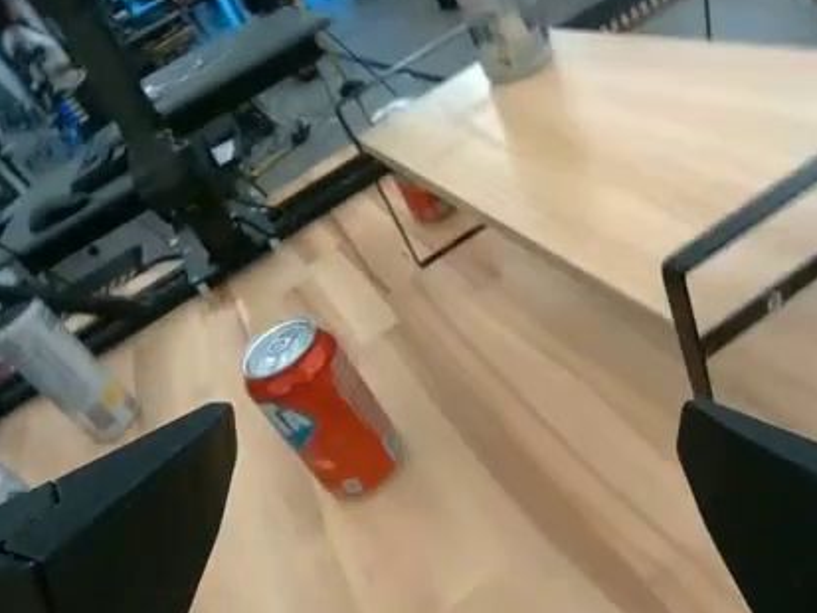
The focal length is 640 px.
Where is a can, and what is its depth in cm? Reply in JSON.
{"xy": [311, 392], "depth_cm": 38.6}
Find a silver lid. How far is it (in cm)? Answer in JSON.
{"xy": [283, 341], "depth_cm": 40.4}
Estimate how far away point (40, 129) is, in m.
4.104
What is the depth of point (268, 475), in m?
0.504
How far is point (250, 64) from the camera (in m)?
1.139
